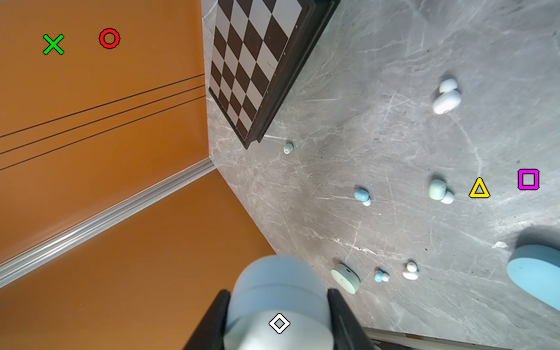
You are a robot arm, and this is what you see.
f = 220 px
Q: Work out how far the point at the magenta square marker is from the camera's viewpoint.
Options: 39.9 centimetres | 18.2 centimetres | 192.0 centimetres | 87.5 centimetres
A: 18.2 centimetres
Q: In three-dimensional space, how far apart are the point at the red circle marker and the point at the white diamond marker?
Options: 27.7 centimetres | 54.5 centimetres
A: 54.5 centimetres
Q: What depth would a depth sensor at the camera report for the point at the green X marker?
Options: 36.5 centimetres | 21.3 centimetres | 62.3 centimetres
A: 36.5 centimetres
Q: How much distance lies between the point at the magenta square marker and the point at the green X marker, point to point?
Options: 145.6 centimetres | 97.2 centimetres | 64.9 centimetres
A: 64.9 centimetres
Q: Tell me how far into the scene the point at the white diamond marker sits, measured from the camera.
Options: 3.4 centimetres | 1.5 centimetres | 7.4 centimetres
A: 7.4 centimetres
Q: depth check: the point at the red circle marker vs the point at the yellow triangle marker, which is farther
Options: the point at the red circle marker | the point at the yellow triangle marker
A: the point at the red circle marker
